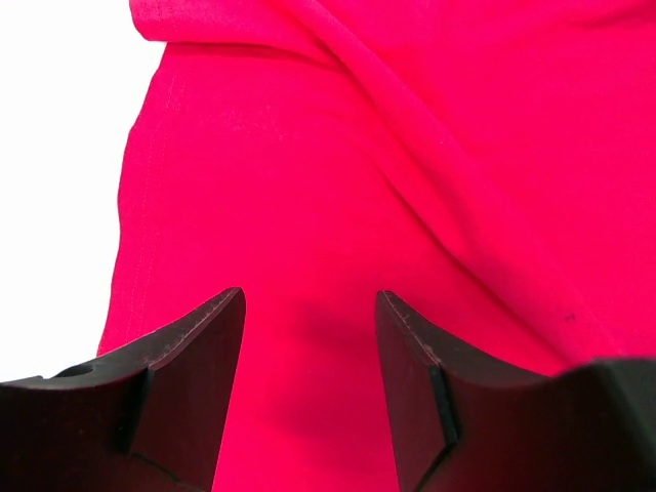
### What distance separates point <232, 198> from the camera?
21.4 centimetres.

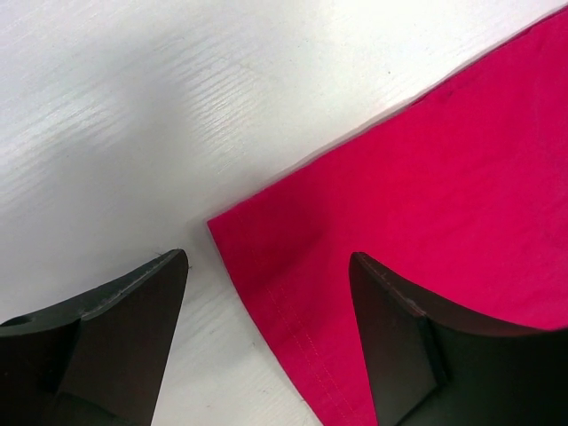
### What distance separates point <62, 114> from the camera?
12.6 centimetres.

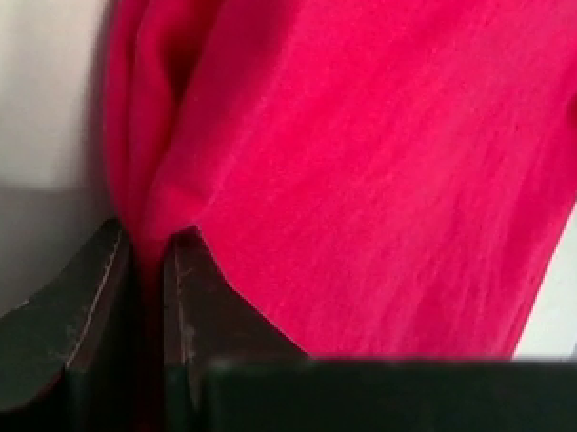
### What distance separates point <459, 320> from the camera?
26.7 centimetres.

